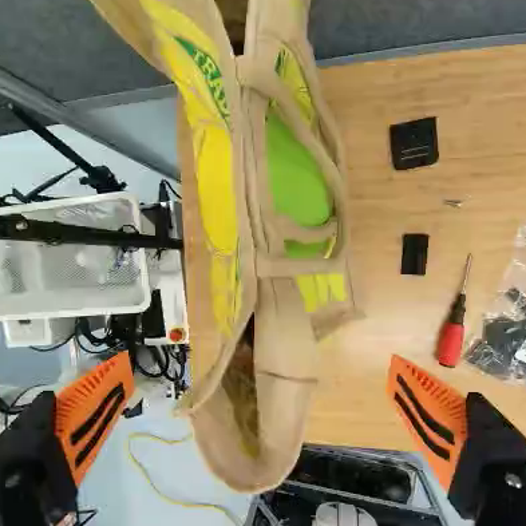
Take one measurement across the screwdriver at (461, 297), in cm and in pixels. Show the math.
Real size ≈ 16.3 cm
Opposite edges: (444, 366), (472, 255)
Apparent size = √((472 − 444)² + (366 − 255)²) = 114 px
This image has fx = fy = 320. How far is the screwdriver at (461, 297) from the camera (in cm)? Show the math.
Depth = focal length × real size ÷ apparent size = 320 × 16.3 ÷ 114 = 45.8 cm
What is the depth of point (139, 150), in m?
0.87
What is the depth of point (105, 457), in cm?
144.2
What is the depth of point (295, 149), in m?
0.38
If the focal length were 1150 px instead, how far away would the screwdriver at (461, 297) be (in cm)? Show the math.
Depth = focal length × real size ÷ apparent size = 1150 × 16.3 ÷ 114 = 164.4 cm
